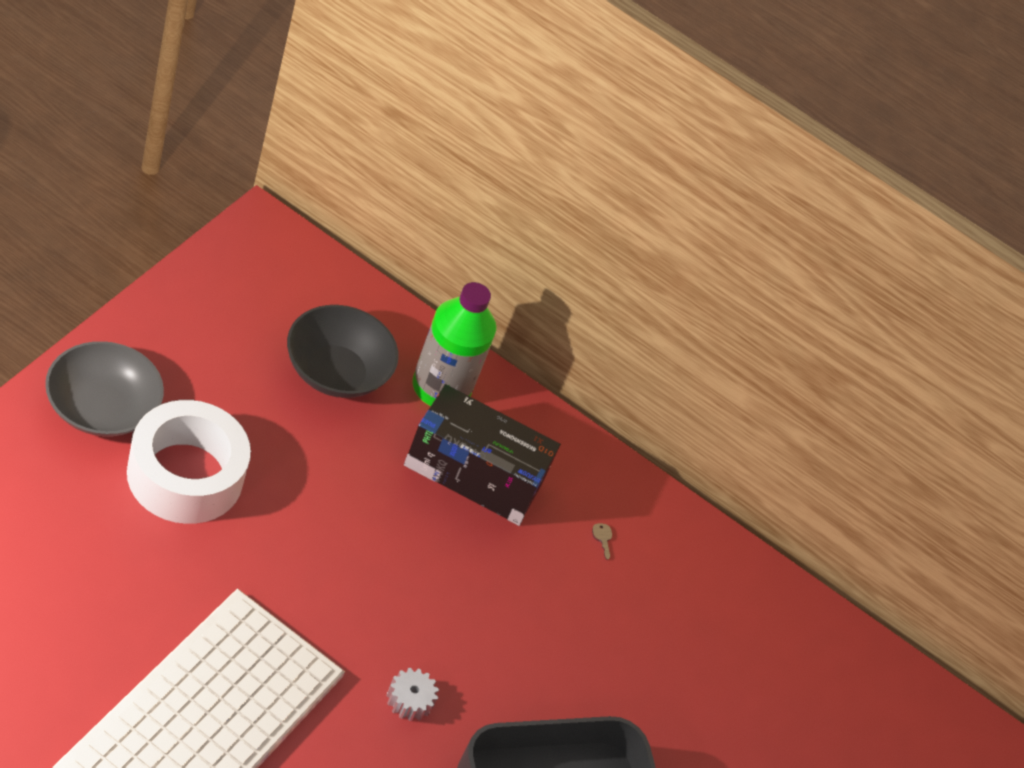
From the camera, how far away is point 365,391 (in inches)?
78.58

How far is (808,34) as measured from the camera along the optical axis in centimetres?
377.5

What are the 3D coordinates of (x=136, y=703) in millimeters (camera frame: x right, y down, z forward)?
(-334, 284, 1739)

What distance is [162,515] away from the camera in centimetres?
188.2

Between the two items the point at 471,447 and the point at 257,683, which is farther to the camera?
the point at 471,447

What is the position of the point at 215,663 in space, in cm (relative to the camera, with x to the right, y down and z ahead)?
(-27.1, 25.5, 178.4)

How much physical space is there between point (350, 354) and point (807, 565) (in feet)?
1.746

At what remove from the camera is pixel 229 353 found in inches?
79.93

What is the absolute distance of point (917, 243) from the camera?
5.718ft

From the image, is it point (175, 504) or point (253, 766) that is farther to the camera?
point (175, 504)

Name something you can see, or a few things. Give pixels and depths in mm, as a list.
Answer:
- gear (412, 694): 1814 mm

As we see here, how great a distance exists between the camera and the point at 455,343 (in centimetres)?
197.6

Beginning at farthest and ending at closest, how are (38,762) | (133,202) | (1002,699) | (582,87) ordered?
(133,202)
(1002,699)
(582,87)
(38,762)

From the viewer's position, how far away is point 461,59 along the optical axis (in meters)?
1.923

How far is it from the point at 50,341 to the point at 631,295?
1.187m

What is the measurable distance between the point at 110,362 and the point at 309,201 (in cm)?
33.0

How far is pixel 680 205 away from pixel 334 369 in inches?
16.50

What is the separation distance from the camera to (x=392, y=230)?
212.6cm
